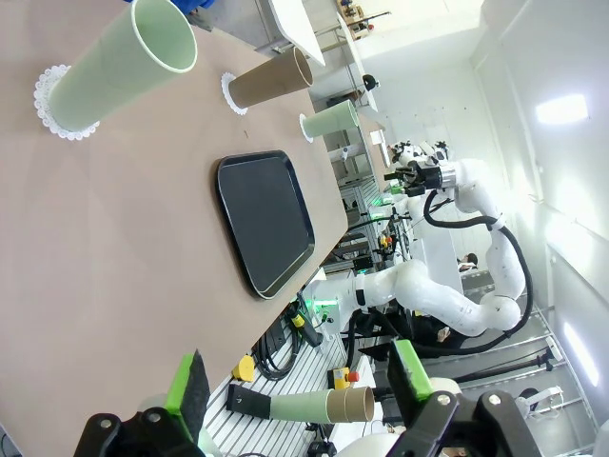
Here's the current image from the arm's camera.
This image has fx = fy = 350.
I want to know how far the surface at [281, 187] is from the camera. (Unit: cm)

roughly 78cm

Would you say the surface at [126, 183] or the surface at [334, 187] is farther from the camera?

the surface at [334, 187]

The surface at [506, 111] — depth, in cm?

roughly 384cm

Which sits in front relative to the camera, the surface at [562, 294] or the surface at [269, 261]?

the surface at [269, 261]

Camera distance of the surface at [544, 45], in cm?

roughly 229cm

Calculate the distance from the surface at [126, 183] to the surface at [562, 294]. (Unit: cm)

roughly 455cm

